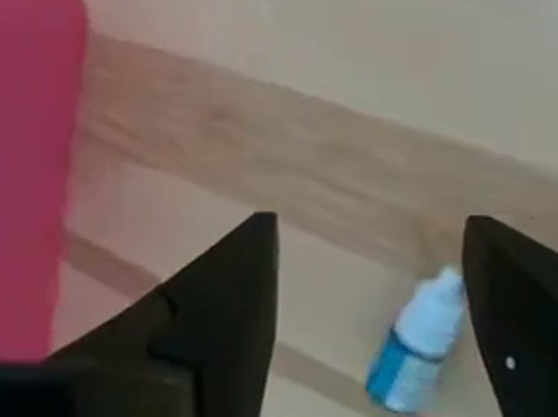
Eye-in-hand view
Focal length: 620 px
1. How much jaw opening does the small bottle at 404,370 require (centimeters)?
About 2 cm
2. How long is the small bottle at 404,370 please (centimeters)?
About 5 cm
